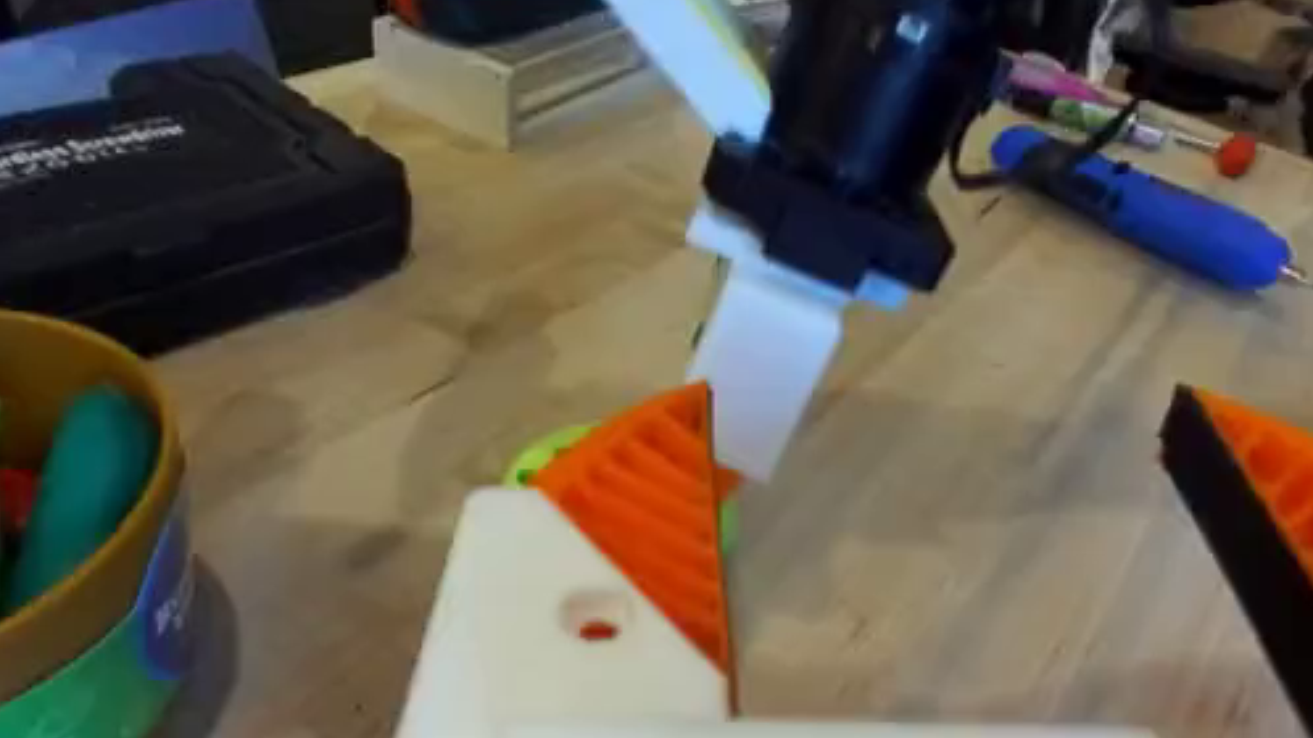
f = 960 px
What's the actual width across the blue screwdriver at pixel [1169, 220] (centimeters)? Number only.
4.1

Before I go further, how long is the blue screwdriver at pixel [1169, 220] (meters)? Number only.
0.226

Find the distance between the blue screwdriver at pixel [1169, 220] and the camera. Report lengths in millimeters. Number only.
612

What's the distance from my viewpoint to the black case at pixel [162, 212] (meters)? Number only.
0.392

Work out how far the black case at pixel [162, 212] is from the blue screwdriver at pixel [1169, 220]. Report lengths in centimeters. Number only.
56.0

